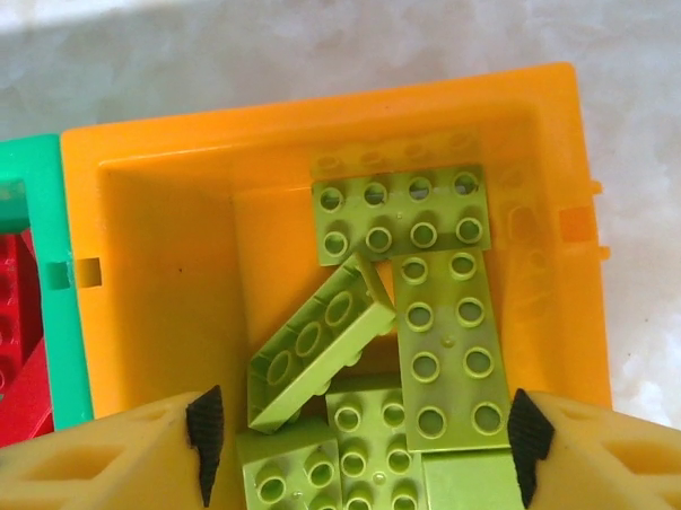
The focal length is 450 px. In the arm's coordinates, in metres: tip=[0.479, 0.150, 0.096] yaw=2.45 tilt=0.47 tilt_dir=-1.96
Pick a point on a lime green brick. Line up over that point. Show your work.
Lime green brick: pixel (450, 359)
Going straight down, the gripper lands at: (393, 338)
Error right in the picture ≈ 0.020 m
Error up in the picture ≈ 0.001 m
Picture right, in the arm's axes = (cos(yaw), sin(yaw)) = (cos(2.45), sin(2.45)) = (-0.770, 0.638)
Picture up, in the arm's axes = (-sin(yaw), cos(yaw)) = (-0.638, -0.770)
Move = error right × picture right + error up × picture up = 0.020 × (-0.770, 0.638) + 0.001 × (-0.638, -0.770) = (-0.016, 0.012) m
Target = tip + move = (0.479, 0.150) + (-0.016, 0.012) = (0.463, 0.162) m
Length of the move = √((-0.016)² + 0.012²) = 0.02000 m
Lined up already (within 0.02 m)? 0.02000 ≥ 0.02, so no
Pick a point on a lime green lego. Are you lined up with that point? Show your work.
Lime green lego: pixel (322, 340)
Going straight down, the gripper lands at: (393, 338)
Error right in the picture ≈ -0.022 m
Error up in the picture ≈ 0.004 m
Picture right, in the arm's axes = (cos(yaw), sin(yaw)) = (cos(2.45), sin(2.45)) = (-0.770, 0.638)
Picture up, in the arm's axes = (-sin(yaw), cos(yaw)) = (-0.638, -0.770)
Move = error right × picture right + error up × picture up = -0.022 × (-0.770, 0.638) + 0.004 × (-0.638, -0.770) = (0.014, -0.017) m
Target = tip + move = (0.479, 0.150) + (0.014, -0.017) = (0.493, 0.133) m
Length of the move = √(0.014² + (-0.017)²) = 0.022 m
Lined up (within 0.02 m)? 0.022 ≥ 0.02, so no
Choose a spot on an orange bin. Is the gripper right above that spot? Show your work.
Orange bin: pixel (189, 207)
Going straight down, the gripper lands at: (393, 338)
Error right in the picture ≈ -0.064 m
Error up in the picture ≈ 0.049 m
Picture right, in the arm's axes = (cos(yaw), sin(yaw)) = (cos(2.45), sin(2.45)) = (-0.770, 0.638)
Picture up, in the arm's axes = (-sin(yaw), cos(yaw)) = (-0.638, -0.770)
Move = error right × picture right + error up × picture up = -0.064 × (-0.770, 0.638) + 0.049 × (-0.638, -0.770) = (0.018, -0.079) m
Target = tip + move = (0.479, 0.150) + (0.018, -0.079) = (0.497, 0.071) m
Length of the move = √(0.018² + (-0.079)²) = 0.081 m
Lined up (within 0.02 m)? 0.081 ≥ 0.02, so no
